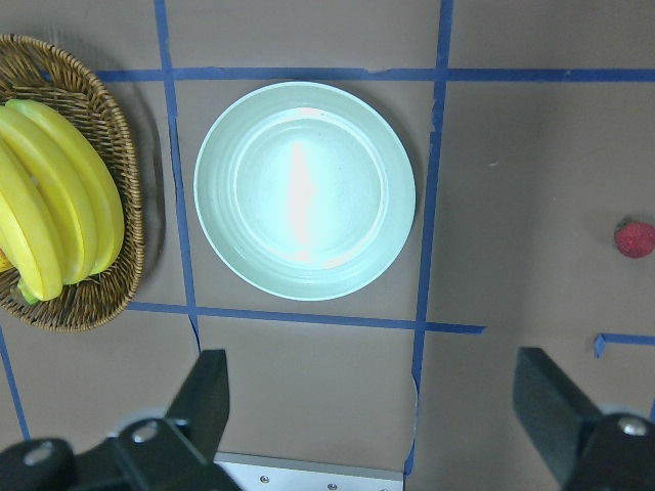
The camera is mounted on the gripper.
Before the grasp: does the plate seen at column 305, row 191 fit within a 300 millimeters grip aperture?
yes
